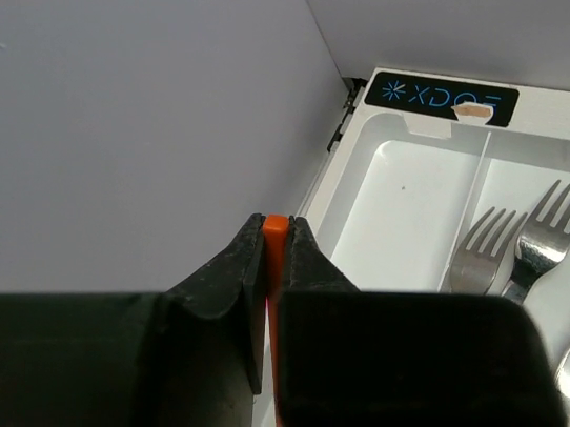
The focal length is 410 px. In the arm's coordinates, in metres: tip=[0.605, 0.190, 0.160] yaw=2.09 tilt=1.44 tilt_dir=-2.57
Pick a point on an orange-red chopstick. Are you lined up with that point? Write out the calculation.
Orange-red chopstick: pixel (275, 230)
Spot straight below the gripper: (362, 313)
Offset right in the image ≈ 0.008 m (measured parallel to the ground, though from here the point appears left of the landing spot)
Offset up in the image ≈ -0.013 m (measured parallel to the ground, though from here the point appears above the landing spot)
Image right, in the arm's axes = (cos(yaw), sin(yaw)) = (cos(2.09), sin(2.09)) = (-0.496, 0.868)
Image up, in the arm's axes = (-sin(yaw), cos(yaw)) = (-0.868, -0.496)
Move = offset right × image right + offset up × image up = 0.008 × (-0.496, 0.868) + (-0.013) × (-0.868, -0.496) = (0.007, 0.013) m
Target = tip + move = (0.605, 0.190) + (0.007, 0.013) = (0.612, 0.203) m
Distance to move = √(0.007² + 0.013²) = 0.015 m
Lined up (within 0.02 m)? 0.015 < 0.02, so yes
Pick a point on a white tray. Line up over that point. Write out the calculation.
White tray: pixel (387, 148)
Spot straight below the gripper: (362, 313)
Offset right in the image ≈ 0.030 m
Offset up in the image ≈ 0.117 m
Image right, in the arm's axes = (cos(yaw), sin(yaw)) = (cos(2.09), sin(2.09)) = (-0.496, 0.868)
Image up, in the arm's axes = (-sin(yaw), cos(yaw)) = (-0.868, -0.496)
Move = offset right × image right + offset up × image up = 0.030 × (-0.496, 0.868) + 0.117 × (-0.868, -0.496) = (-0.116, -0.032) m
Target = tip + move = (0.605, 0.190) + (-0.116, -0.032) = (0.489, 0.158) m
Distance to move = √((-0.116)² + (-0.032)²) = 0.120 m
Lined up already (within 0.02 m)? 0.120 ≥ 0.02, so no
